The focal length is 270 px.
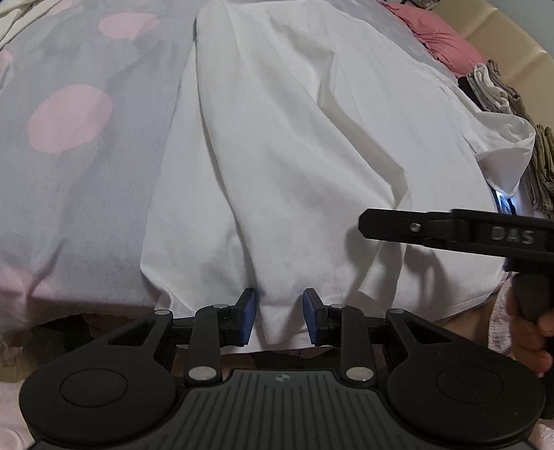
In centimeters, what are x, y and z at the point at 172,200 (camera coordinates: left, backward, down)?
(6.4, -15.5, -1.5)

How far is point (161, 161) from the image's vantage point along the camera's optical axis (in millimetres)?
160

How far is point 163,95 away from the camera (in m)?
0.175

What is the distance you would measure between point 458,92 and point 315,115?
553 millimetres

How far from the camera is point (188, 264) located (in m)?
0.148

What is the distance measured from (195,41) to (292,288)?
9.76 inches

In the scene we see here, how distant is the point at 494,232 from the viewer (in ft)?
0.400

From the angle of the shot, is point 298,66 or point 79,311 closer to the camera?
point 79,311

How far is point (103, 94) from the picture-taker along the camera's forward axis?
0.508 feet

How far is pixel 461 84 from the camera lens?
1.869 ft

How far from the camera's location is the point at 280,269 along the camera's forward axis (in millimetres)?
165

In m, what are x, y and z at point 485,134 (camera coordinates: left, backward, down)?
(-0.472, -0.448, -0.210)

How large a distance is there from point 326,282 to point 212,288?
7.6 cm

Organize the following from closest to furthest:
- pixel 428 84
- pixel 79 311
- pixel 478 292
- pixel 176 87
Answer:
pixel 79 311 → pixel 176 87 → pixel 478 292 → pixel 428 84

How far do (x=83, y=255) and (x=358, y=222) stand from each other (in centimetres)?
17.4

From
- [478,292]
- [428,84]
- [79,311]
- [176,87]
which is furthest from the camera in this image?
[428,84]

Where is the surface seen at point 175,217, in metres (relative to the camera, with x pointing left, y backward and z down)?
(0.060, -0.152, -0.005)

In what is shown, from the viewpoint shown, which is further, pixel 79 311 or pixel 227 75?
pixel 227 75

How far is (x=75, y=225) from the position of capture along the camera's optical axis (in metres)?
0.122

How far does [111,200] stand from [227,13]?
0.876 ft

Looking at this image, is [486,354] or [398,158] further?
[398,158]

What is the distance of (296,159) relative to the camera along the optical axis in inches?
7.42

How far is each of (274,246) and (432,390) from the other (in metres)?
0.129
